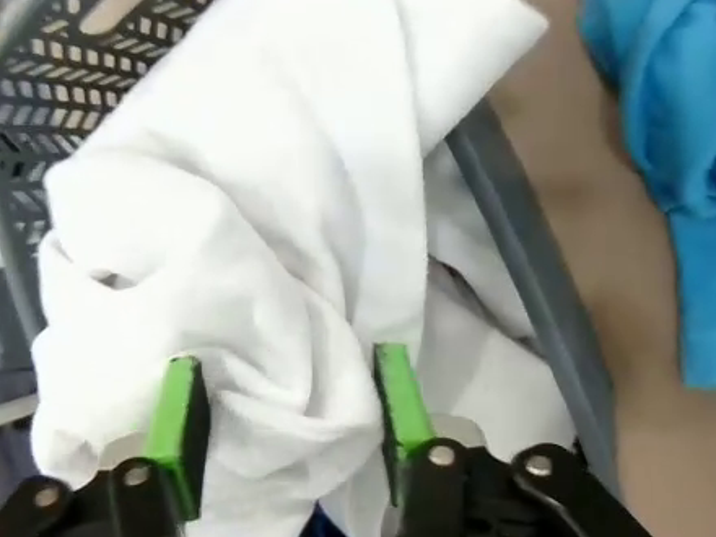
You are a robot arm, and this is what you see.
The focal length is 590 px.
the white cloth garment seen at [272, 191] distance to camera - 15.1 cm
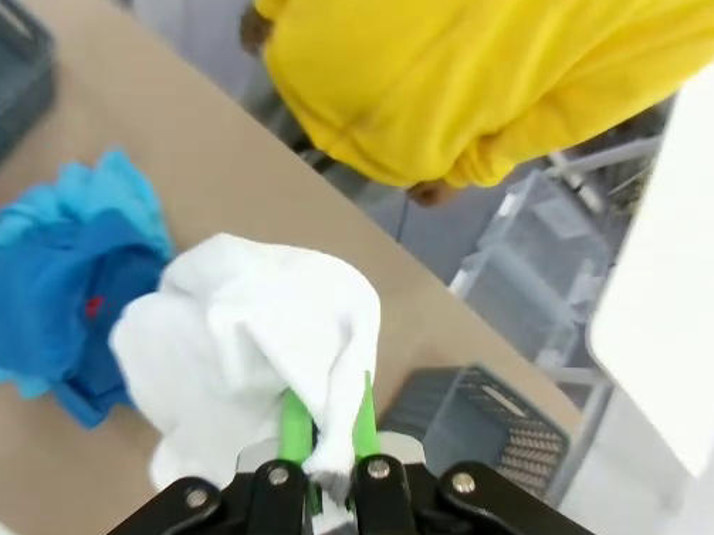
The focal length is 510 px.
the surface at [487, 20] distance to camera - 52.2 cm
